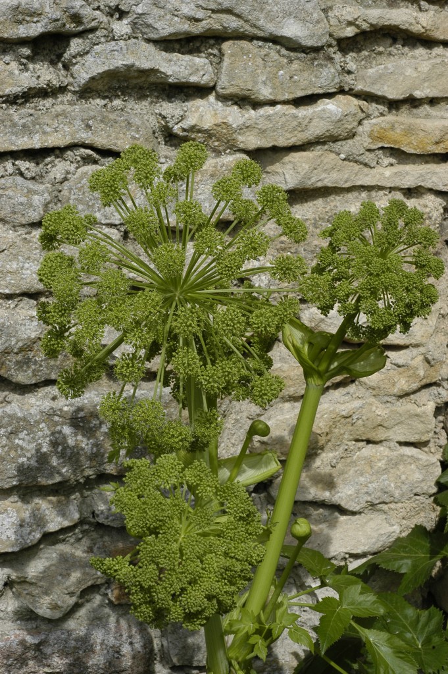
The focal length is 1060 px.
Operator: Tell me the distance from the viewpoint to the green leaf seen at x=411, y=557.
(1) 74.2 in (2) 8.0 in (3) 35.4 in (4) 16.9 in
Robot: 3
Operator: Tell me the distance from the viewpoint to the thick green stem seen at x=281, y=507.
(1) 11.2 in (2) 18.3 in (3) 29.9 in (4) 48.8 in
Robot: 3
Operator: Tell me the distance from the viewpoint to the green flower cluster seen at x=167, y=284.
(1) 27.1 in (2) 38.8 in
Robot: 1
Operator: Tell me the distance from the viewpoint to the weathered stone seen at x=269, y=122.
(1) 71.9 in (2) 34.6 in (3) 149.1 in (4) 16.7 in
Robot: 2
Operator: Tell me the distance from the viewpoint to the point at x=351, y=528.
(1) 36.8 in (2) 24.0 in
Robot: 1
